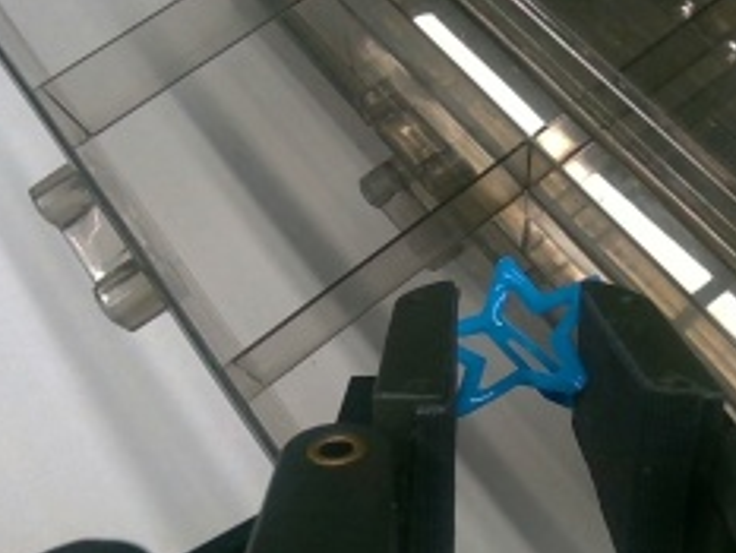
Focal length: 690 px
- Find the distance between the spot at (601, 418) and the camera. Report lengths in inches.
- 3.2 in
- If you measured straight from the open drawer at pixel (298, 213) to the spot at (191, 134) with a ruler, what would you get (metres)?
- 0.050 m
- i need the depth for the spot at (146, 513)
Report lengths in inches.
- 7.6 in
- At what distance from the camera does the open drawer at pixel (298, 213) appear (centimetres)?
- 22.3 cm
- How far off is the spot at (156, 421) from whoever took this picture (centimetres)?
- 20.3 cm
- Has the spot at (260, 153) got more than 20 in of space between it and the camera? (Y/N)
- N
